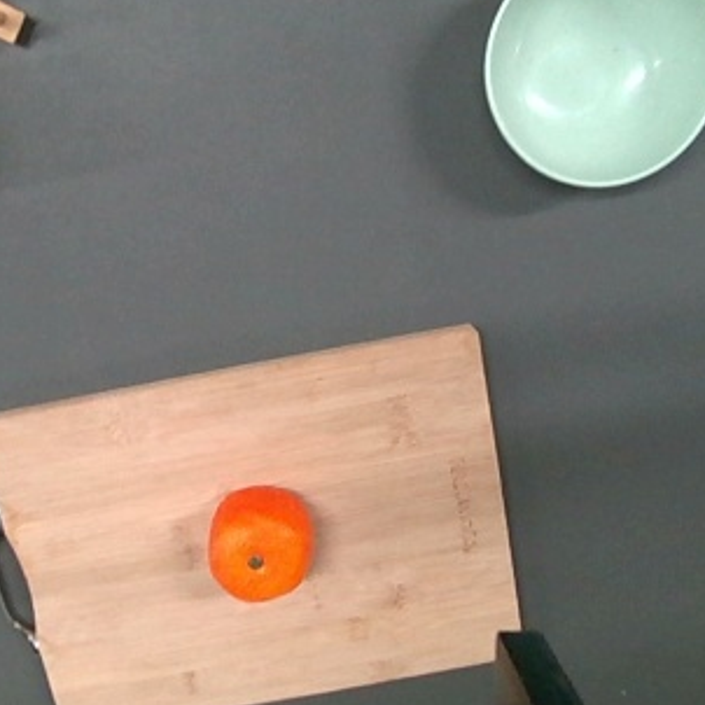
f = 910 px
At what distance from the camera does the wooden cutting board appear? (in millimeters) 603 mm
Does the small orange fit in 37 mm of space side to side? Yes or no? no
